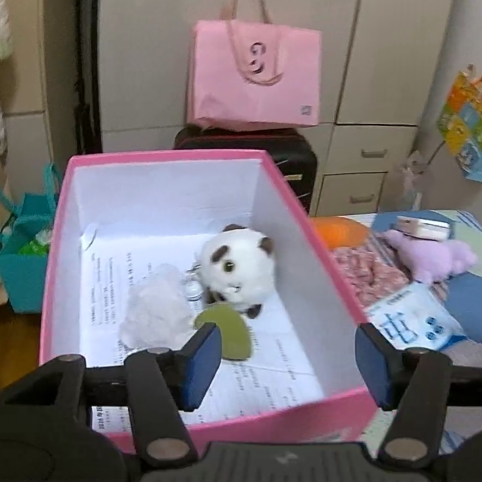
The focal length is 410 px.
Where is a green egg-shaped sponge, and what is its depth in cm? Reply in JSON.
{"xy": [232, 327], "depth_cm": 33.7}
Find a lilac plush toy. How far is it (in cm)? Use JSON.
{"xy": [431, 261], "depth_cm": 45.4}
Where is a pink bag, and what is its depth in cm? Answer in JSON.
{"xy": [253, 76], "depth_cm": 92.8}
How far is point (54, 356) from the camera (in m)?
0.215
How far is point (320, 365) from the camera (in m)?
0.329
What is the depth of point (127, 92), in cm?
94.9
